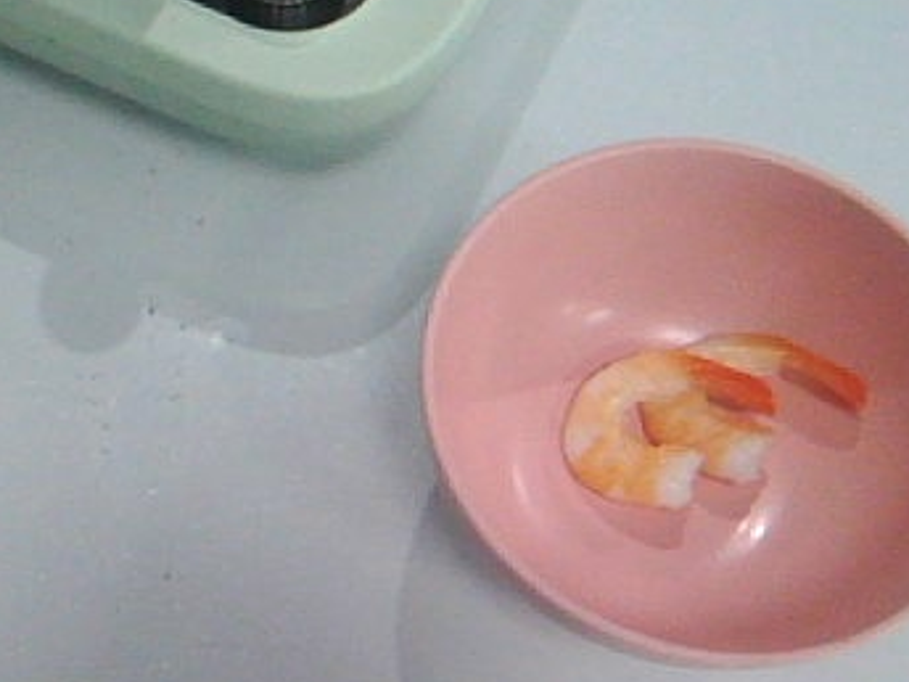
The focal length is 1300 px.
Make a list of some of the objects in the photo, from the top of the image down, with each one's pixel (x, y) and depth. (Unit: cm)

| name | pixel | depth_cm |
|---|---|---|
| shrimp | [746, 352] | 35.1 |
| shrimp | [733, 445] | 34.0 |
| shrimp | [606, 448] | 34.4 |

